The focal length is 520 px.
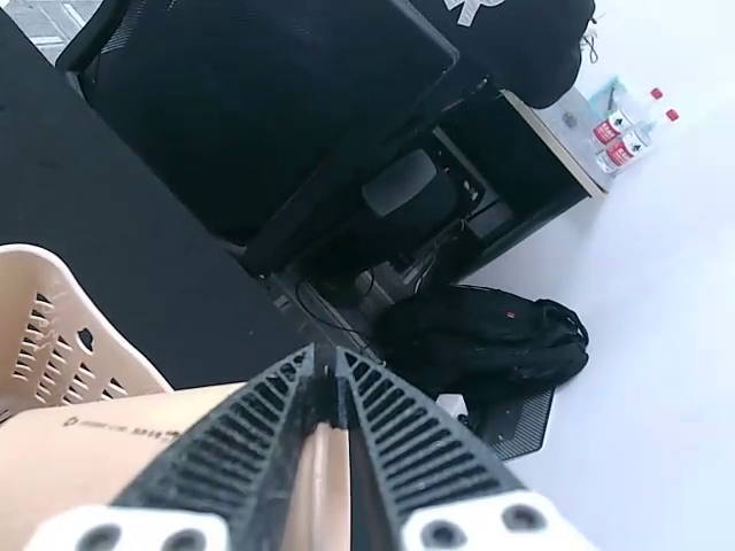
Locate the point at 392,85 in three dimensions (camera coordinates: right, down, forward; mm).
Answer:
(14, -209, 568)

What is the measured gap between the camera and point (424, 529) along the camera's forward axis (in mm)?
76

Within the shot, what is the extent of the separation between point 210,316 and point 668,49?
1.403m

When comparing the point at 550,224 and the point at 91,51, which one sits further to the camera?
the point at 550,224

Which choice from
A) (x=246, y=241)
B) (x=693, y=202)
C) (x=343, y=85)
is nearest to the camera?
(x=343, y=85)

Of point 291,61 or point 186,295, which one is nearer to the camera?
point 186,295

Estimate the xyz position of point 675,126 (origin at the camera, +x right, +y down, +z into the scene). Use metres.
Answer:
(0.755, -0.380, 1.323)

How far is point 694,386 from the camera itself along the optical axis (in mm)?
884

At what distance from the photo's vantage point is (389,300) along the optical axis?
4.661 ft

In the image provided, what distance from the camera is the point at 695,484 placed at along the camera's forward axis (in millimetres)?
772

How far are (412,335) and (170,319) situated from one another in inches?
37.59

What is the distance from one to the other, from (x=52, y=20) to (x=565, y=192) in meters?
1.319

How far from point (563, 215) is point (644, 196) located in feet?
0.732

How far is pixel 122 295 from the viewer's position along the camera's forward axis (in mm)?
353

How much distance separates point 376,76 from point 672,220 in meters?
0.882

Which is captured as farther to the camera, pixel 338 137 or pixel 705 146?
pixel 705 146

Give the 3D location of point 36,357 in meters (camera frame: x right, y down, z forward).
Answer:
(-0.170, 0.040, 0.257)

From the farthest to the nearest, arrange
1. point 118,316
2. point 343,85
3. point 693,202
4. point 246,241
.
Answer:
point 693,202
point 246,241
point 343,85
point 118,316

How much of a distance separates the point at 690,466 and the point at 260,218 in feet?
2.467

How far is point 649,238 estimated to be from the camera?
3.857ft

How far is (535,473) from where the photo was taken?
3.371 ft

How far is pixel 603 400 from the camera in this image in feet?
3.348

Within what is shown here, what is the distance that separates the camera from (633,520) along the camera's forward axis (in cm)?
81.3
